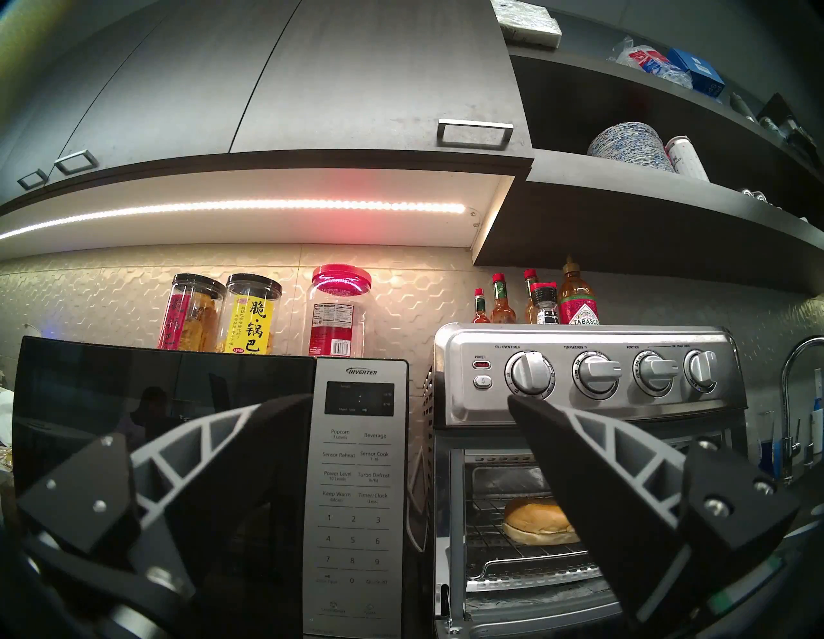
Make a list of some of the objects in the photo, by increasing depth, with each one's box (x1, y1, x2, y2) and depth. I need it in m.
black microwave: [13, 337, 426, 638]; 0.249 m
bread bun: [502, 498, 580, 545]; 0.295 m
silver toaster oven: [423, 324, 746, 639]; 0.298 m
plastic jar black lid: [227, 273, 282, 299]; 0.517 m
plastic jar black lid: [172, 273, 227, 298]; 0.529 m
hot sauce bottle: [558, 255, 600, 325]; 0.540 m
hot sauce bottle: [472, 288, 490, 323]; 0.577 m
hot sauce bottle: [491, 273, 516, 324]; 0.579 m
hot sauce bottle: [524, 269, 538, 324]; 0.583 m
white package: [491, 0, 562, 48]; 0.590 m
blue white woven basket: [587, 122, 675, 173]; 0.590 m
clear jar red lid: [312, 263, 372, 297]; 0.590 m
white can: [665, 136, 709, 182]; 0.591 m
plastic bag: [608, 36, 693, 90]; 0.707 m

